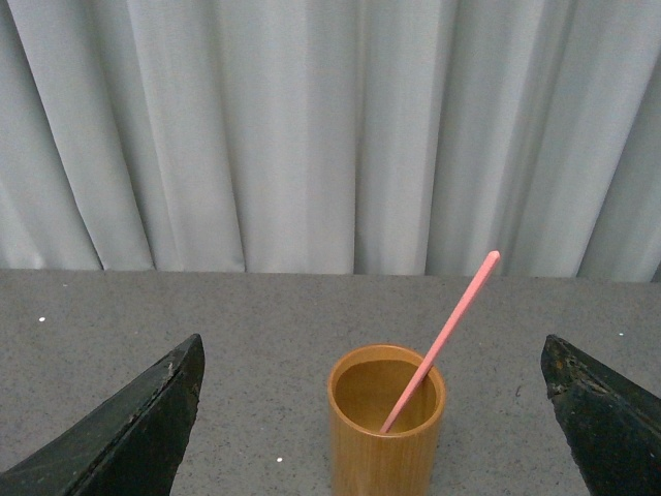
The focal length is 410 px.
(1) How far does the camera sit from the point at (232, 43)? Answer in millimetres.
Solution: approx. 505 mm
(2) What depth does the camera see the point at (291, 275) at? Answer in millimetres.
Solution: approx. 630 mm
(3) ok so the point at (443, 465) and the point at (180, 192), which one is further away from the camera in this shot
Solution: the point at (180, 192)
(4) From the camera, how far is the point at (226, 21)? Answer in millimetres.
Solution: approx. 492 mm
(5) Would you say the point at (576, 33) lies more than 280 mm from where the camera is? Reply YES or NO.
Solution: YES
